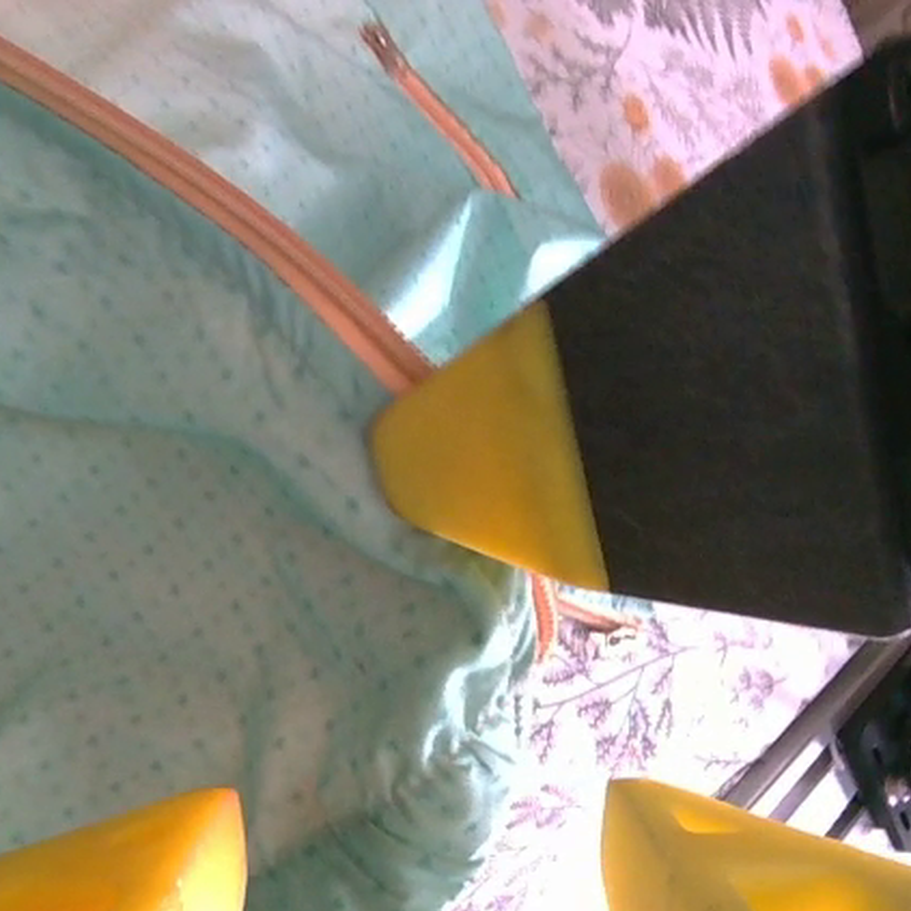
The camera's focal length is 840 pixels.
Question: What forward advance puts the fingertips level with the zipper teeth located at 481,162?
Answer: 29.4 centimetres

